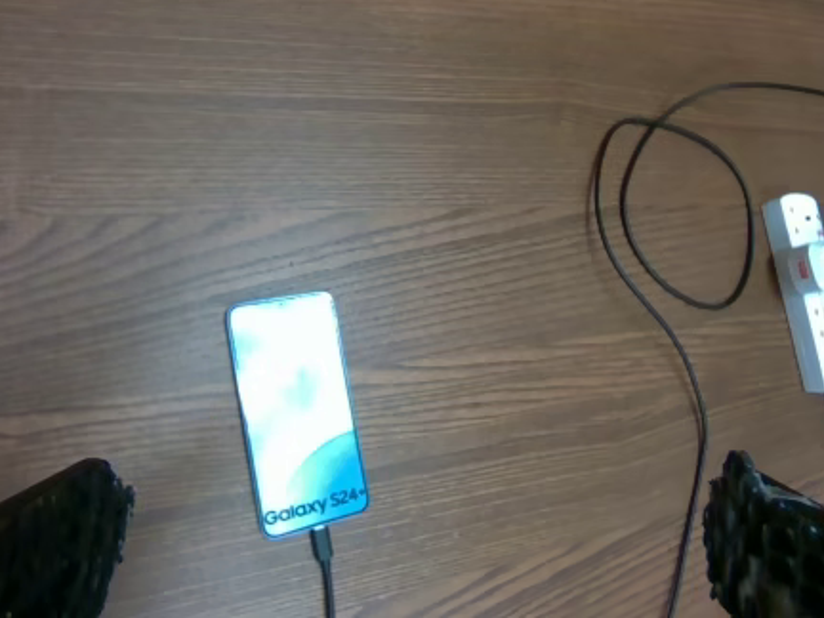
### What is the fingertip distance to the phone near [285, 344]? (Unit: cm)
The distance from the fingertips to the phone is 35.1 cm.

